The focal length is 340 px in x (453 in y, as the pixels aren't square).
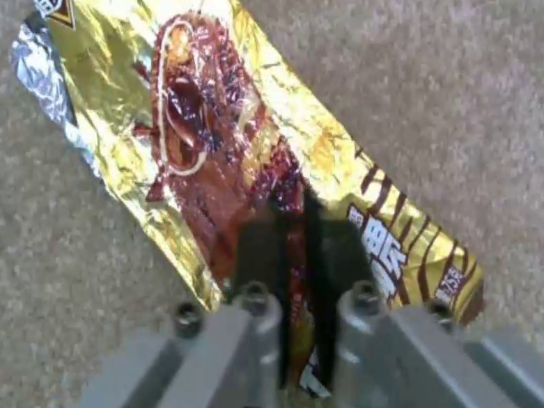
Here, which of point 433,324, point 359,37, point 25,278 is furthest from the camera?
point 359,37

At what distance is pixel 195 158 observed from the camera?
0.117m

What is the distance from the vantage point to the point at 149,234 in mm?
118

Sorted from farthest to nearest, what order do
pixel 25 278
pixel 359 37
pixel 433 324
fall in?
pixel 359 37
pixel 25 278
pixel 433 324

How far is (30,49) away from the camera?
0.404ft

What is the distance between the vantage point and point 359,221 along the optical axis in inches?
4.47

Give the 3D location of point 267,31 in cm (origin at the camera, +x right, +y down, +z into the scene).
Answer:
(-0.2, -5.5, 14.7)

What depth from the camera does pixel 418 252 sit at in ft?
0.367

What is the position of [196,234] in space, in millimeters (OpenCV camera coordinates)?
(-26, 8, 115)

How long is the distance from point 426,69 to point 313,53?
0.049 metres

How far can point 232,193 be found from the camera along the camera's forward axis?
0.115 metres

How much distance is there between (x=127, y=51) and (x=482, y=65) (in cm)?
14.8

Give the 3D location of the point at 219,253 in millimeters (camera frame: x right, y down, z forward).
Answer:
(-18, 13, 114)

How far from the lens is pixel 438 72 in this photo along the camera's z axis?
15.0 centimetres

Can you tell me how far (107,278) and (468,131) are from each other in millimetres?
148

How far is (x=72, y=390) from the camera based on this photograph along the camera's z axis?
104 millimetres

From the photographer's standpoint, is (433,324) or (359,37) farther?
(359,37)

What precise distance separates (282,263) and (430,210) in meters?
0.069

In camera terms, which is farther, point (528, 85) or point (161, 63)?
point (528, 85)

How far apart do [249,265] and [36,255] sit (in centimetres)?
7.7

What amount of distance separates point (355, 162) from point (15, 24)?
139mm

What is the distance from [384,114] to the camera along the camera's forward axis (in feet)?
0.469
